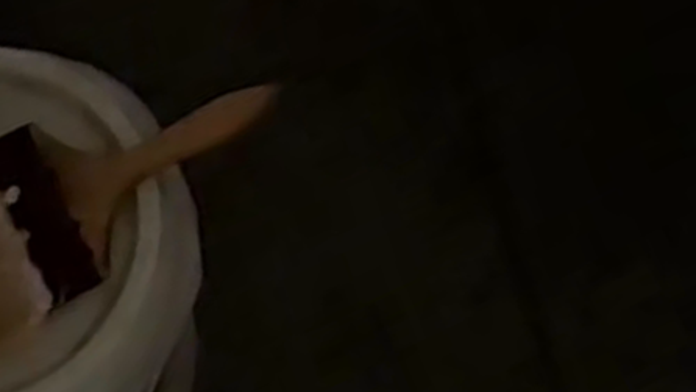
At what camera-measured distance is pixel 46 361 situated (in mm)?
692

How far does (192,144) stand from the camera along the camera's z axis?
741 millimetres

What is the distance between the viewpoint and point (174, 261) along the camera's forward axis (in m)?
0.755

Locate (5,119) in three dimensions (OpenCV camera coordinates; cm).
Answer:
(-20.9, -4.7, 74.3)

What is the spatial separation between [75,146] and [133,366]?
136 mm

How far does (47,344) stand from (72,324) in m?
0.018

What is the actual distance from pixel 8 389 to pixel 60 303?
0.057 m

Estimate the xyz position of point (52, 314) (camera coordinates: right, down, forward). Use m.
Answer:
(-0.168, 0.068, 0.694)

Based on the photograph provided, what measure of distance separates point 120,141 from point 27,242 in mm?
88

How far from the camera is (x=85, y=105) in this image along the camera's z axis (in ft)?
2.504

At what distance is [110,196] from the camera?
72.1 cm

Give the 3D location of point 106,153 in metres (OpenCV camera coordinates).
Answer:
(-0.145, -0.025, 0.736)

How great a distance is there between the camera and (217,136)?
0.738 m

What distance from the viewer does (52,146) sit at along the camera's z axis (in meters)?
0.726

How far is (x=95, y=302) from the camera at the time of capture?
27.42 inches

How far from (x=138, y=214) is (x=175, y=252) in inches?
1.91

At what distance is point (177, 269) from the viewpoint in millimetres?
769
